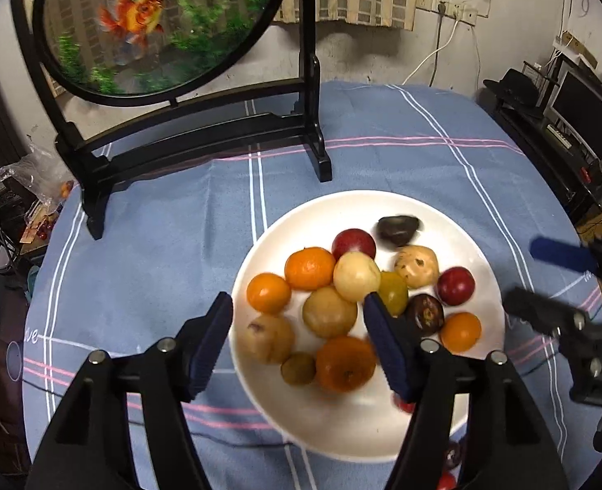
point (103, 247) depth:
266 mm
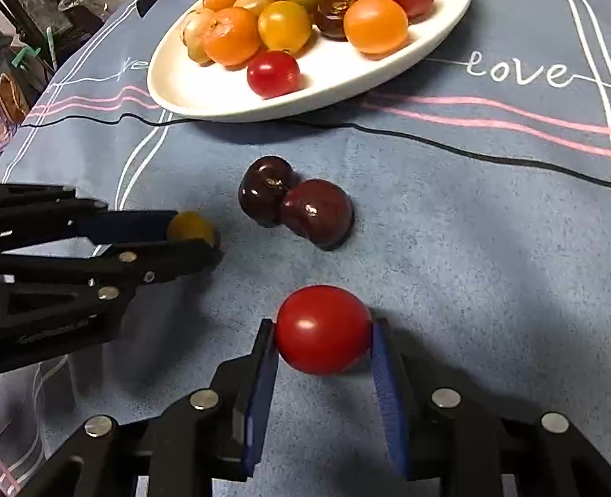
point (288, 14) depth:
208 mm
